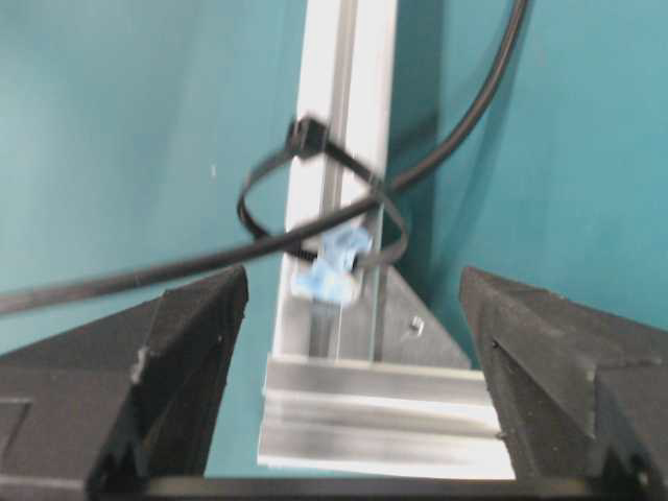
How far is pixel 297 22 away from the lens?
26.2cm

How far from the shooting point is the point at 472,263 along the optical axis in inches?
9.38

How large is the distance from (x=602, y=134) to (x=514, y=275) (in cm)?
6.6

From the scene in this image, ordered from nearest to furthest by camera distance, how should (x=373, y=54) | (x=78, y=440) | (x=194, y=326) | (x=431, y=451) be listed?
(x=78, y=440)
(x=194, y=326)
(x=431, y=451)
(x=373, y=54)

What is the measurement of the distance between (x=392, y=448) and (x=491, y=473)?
0.093 ft

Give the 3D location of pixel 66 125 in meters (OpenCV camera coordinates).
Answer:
(-0.097, -0.050, 0.250)

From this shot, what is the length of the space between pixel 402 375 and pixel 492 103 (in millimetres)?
116

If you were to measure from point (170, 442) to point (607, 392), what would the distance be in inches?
2.87

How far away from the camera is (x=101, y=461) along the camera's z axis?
0.263 feet

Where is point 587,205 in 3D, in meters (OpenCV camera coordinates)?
(0.093, -0.020, 0.245)

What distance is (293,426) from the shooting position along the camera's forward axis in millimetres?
193

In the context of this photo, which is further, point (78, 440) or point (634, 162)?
point (634, 162)

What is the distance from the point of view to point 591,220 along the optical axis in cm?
24.3

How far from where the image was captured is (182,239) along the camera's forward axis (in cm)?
23.8

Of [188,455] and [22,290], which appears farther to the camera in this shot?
[22,290]

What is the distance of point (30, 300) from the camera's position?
229 mm

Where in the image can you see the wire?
(158, 273)

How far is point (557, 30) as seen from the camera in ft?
0.87
